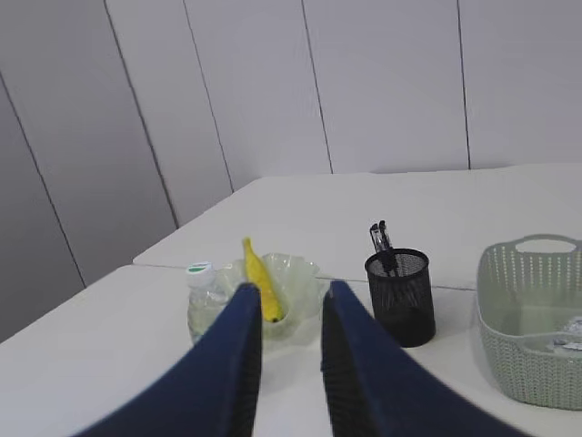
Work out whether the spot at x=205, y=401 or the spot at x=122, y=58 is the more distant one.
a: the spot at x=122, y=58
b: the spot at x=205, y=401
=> a
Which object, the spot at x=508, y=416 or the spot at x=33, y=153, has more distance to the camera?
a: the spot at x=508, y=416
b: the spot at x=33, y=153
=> b
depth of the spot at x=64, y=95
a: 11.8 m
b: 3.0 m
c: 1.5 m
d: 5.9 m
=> c
